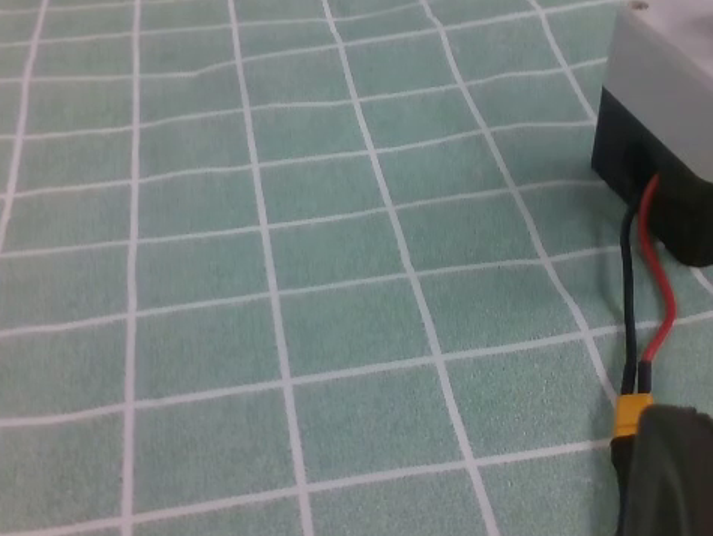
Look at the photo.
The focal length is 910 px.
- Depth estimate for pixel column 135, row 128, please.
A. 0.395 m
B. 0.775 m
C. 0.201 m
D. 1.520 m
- A
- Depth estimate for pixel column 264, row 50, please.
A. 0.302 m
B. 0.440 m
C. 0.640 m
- B
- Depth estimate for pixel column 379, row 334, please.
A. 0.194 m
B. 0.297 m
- B
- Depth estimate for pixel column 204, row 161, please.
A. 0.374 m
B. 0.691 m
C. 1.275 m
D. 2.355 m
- A
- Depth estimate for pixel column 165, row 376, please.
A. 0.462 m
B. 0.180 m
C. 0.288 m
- C
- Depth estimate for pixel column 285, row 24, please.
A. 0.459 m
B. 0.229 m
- A
